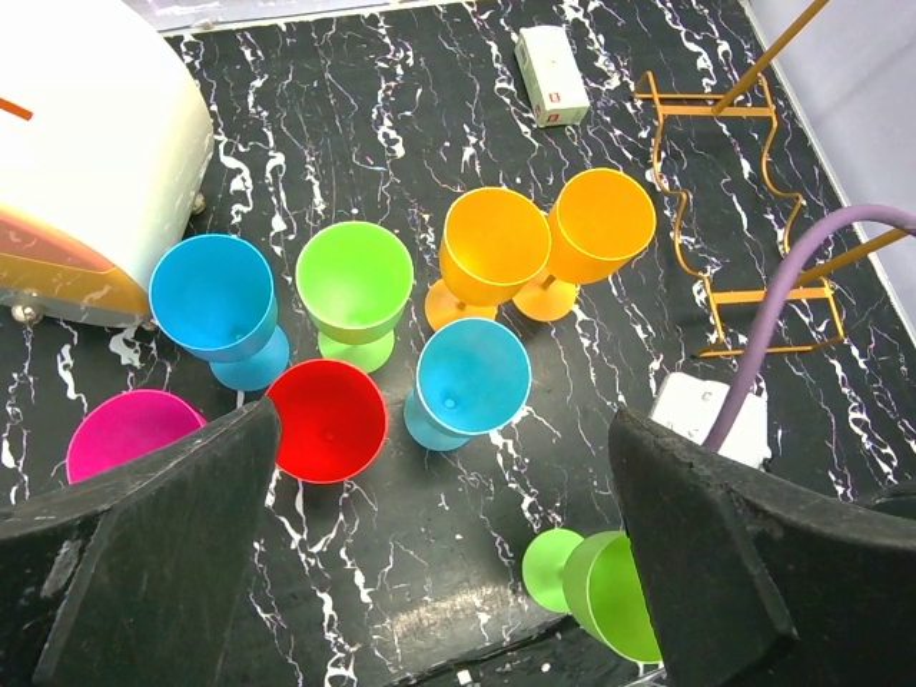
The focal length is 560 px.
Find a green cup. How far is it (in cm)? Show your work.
Pixel: (354, 268)
Endpoints: (295, 275), (403, 308)
Size in the image = √((403 − 295)² + (308 − 275)²) = 113 px
Actual size ≈ 8.7 cm
Distance from the camera = focal length × actual size / size in the image = 560 × 8.7 / 113 = 43.1 cm
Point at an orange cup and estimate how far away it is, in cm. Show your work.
Pixel: (603, 215)
Endpoints: (551, 212), (605, 277)
Size in the image = √((605 − 551)² + (277 − 212)²) = 85 px
Actual size ≈ 7.1 cm
Distance from the camera = focal length × actual size / size in the image = 560 × 7.1 / 85 = 46.8 cm
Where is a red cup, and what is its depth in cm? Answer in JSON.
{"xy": [329, 404], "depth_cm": 43.4}
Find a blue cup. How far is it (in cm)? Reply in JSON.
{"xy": [211, 285], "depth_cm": 43.3}
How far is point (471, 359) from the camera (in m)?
0.46
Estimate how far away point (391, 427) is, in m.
0.54
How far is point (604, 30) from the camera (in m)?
0.72
